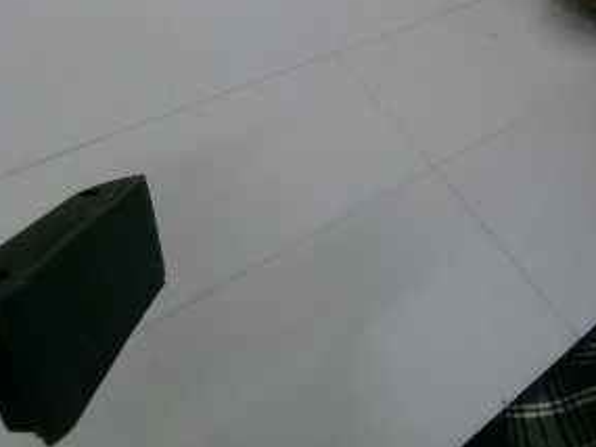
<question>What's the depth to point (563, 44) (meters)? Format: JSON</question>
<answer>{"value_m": 0.289}</answer>
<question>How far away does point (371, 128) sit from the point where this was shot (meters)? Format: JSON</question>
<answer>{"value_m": 0.241}</answer>
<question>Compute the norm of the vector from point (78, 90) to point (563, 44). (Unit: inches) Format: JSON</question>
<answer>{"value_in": 11.6}</answer>
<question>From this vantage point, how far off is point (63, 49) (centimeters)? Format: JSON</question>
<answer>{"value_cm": 25.0}</answer>
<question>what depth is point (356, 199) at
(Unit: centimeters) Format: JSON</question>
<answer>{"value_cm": 21.9}</answer>
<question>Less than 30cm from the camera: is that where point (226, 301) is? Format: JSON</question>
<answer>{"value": true}</answer>
